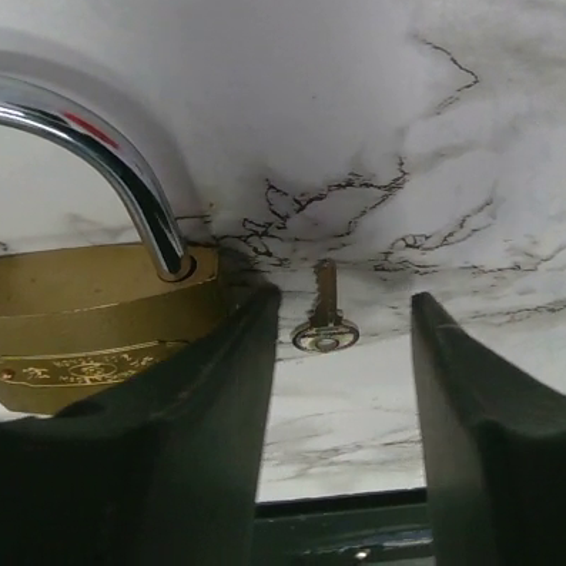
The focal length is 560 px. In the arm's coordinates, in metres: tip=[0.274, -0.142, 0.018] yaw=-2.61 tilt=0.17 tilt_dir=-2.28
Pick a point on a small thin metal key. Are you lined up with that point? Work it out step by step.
Small thin metal key: pixel (327, 331)
Where the gripper would land: (341, 288)
Gap right in the image: about -0.005 m
Gap up in the image: about -0.021 m
Image right, in the arm's axes = (cos(yaw), sin(yaw)) = (cos(-2.61), sin(-2.61)) = (-0.862, -0.507)
Image up, in the arm's axes = (-sin(yaw), cos(yaw)) = (0.507, -0.862)
Move = gap right * image right + gap up * image up = -0.005 * (-0.862, -0.507) + (-0.021) * (0.507, -0.862) = (-0.006, 0.021) m
New position = tip + move = (0.274, -0.142) + (-0.006, 0.021) = (0.268, -0.121) m
Distance to move = sqrt((-0.006)^2 + 0.021^2) = 0.022 m
Lined up (within 0.02 m)? 0.022 >= 0.02, so no
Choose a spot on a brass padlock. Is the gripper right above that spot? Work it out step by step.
Brass padlock: pixel (47, 327)
Where the gripper would land: (341, 288)
Gap right in the image: about -0.065 m
Gap up in the image: about 0.022 m (measured in the arm's xy plane; from this camera angle, the point appears below the landing spot)
Image right, in the arm's axes = (cos(yaw), sin(yaw)) = (cos(-2.61), sin(-2.61)) = (-0.862, -0.507)
Image up, in the arm's axes = (-sin(yaw), cos(yaw)) = (0.507, -0.862)
Move = gap right * image right + gap up * image up = -0.065 * (-0.862, -0.507) + 0.022 * (0.507, -0.862) = (0.067, 0.014) m
New position = tip + move = (0.274, -0.142) + (0.067, 0.014) = (0.341, -0.128) m
Distance to move = sqrt(0.067^2 + 0.014^2) = 0.068 m
Lined up (within 0.02 m)? 0.068 >= 0.02, so no
